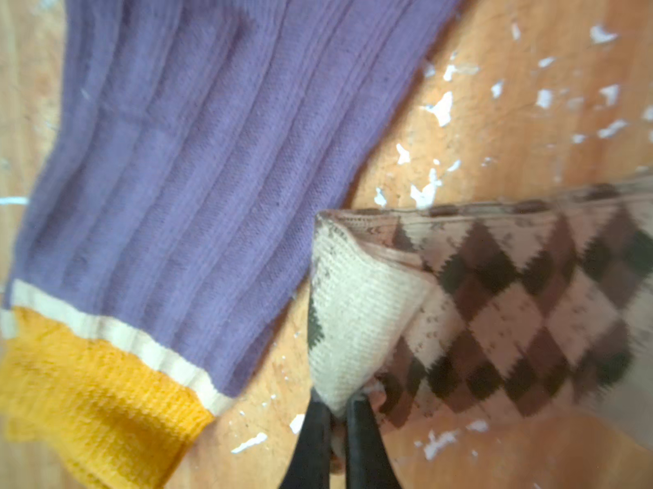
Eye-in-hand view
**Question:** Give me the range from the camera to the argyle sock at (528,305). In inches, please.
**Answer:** 4.0 in

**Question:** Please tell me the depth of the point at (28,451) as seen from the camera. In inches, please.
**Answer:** 5.4 in

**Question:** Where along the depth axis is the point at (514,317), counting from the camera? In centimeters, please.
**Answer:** 10.3 cm

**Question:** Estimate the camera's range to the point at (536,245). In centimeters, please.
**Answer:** 9.7 cm

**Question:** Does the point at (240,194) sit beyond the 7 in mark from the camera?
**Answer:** No

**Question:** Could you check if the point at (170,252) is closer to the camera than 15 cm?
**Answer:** Yes

